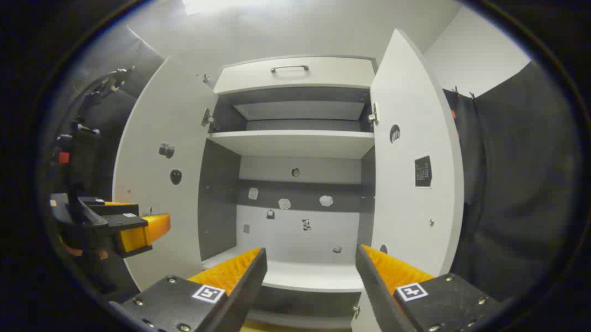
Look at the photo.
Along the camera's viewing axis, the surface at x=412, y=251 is 0.17m out.
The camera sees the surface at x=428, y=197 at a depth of 0.16m.
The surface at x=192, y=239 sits 0.39m from the camera.
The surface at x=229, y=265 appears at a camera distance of 0.10m.
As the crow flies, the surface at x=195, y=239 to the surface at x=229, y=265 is 0.41m.
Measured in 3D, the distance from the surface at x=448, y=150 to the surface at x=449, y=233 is 0.10m.
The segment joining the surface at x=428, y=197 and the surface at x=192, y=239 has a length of 0.53m.
